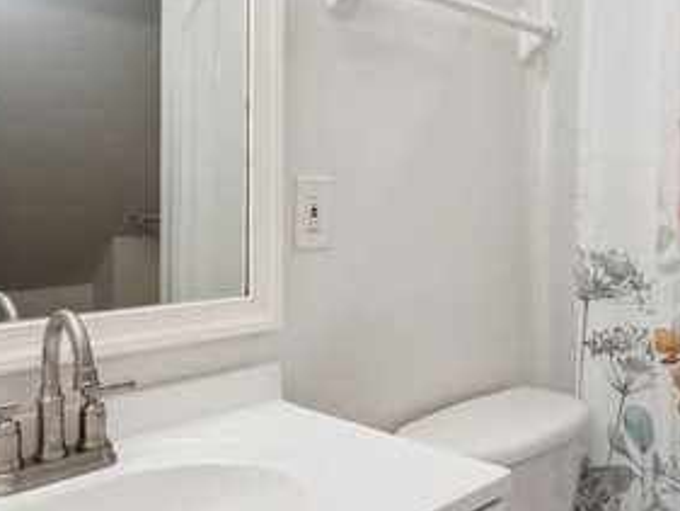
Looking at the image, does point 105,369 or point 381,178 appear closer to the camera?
point 105,369

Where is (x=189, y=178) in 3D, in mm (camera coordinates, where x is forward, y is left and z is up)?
(1141, 227, 122)

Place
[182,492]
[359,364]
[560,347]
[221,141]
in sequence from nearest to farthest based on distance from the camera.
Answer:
1. [182,492]
2. [221,141]
3. [359,364]
4. [560,347]

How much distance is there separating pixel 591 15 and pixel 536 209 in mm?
463

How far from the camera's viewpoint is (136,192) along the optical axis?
1105 mm

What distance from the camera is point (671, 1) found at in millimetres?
1356

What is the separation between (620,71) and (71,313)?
1.15 meters

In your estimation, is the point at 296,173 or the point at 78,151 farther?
the point at 296,173

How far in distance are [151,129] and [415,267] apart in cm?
58

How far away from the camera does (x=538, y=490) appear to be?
1.36m

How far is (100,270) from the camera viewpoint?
1053 mm

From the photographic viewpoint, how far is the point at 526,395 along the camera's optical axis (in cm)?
157

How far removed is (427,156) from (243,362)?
1.80 feet

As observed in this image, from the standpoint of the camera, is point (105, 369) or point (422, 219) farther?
point (422, 219)

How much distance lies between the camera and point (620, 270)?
148 cm

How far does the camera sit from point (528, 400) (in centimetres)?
153

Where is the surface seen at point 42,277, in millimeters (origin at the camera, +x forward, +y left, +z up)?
(1006, 387, -25)

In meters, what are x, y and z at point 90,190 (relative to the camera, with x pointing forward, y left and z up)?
(1.06, 0.35, 0.10)

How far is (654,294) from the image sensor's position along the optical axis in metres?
1.41

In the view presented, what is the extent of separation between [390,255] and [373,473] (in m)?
0.56

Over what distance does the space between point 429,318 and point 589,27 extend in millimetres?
701

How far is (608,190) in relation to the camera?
1.49 m

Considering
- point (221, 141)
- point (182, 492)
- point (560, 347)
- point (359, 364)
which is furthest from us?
point (560, 347)
